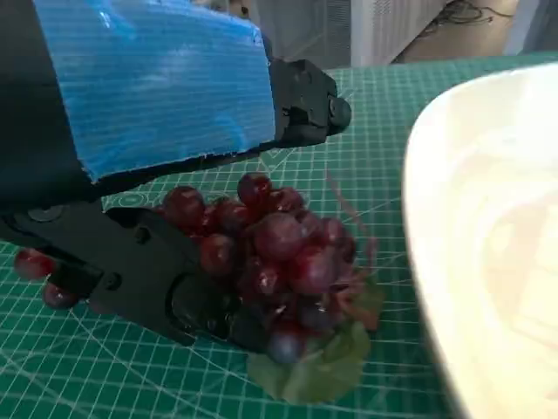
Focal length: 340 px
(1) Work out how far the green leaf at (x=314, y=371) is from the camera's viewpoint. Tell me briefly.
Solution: It's roughly 14.3 cm from the lens.
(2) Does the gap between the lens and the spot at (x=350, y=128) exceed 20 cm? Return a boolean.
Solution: true
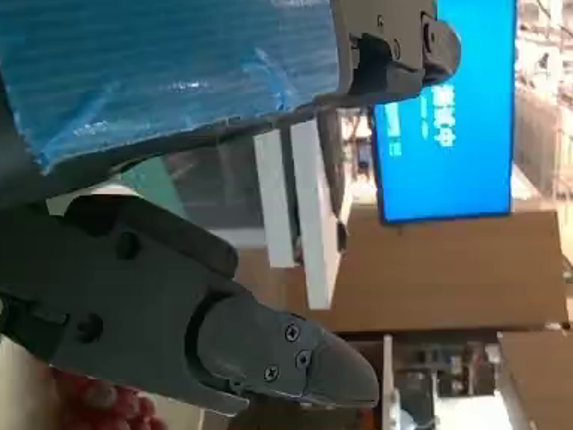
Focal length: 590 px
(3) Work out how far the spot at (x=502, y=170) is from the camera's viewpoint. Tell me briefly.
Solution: It's roughly 147.9 cm from the lens.
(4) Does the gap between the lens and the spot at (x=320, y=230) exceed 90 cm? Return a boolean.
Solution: true
